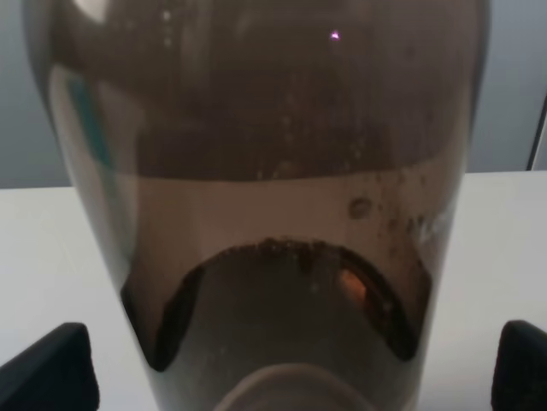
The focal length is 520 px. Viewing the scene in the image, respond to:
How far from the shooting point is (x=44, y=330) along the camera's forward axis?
0.847 feet

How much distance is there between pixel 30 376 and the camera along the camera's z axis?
0.093 metres

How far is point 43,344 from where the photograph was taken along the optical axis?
106 millimetres

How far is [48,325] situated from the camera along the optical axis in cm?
26.0

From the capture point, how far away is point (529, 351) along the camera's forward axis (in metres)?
0.101

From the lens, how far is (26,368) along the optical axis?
0.316ft

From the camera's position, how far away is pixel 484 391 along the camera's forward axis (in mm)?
219

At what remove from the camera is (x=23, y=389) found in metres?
0.091

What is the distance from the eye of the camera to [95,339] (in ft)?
0.837
